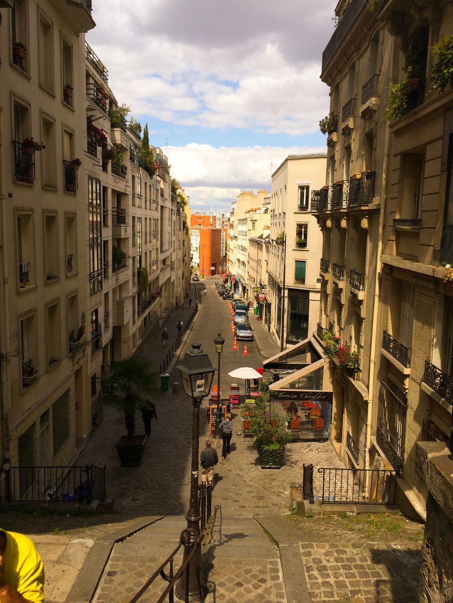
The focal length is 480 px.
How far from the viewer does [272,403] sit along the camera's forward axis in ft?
67.1

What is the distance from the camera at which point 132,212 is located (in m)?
31.1

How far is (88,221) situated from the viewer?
1889 cm

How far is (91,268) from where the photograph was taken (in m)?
19.8

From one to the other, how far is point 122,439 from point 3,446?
243 inches

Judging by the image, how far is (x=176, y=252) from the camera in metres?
64.5

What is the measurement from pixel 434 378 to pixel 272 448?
815cm

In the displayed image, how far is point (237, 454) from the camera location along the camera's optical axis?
1792cm

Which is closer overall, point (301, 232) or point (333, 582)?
point (333, 582)

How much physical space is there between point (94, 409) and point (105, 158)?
11950 millimetres

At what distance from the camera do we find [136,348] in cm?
3384

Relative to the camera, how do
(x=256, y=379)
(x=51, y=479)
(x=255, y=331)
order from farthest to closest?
(x=255, y=331) → (x=256, y=379) → (x=51, y=479)

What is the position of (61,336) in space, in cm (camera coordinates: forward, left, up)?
(1551, 530, -111)

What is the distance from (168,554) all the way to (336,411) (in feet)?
40.1

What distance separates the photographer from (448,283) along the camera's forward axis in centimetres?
891

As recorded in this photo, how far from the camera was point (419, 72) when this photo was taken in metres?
10.9

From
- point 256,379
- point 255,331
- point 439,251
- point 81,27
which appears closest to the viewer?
point 439,251

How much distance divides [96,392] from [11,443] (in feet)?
33.6

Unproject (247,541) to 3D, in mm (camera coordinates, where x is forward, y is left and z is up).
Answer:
(9523, -414, -4752)

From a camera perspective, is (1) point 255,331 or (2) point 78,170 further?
(1) point 255,331

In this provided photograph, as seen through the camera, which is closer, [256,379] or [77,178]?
[77,178]

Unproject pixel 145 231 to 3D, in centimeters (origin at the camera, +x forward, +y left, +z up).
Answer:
(3703, 624, 538)

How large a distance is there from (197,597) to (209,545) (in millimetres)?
1955
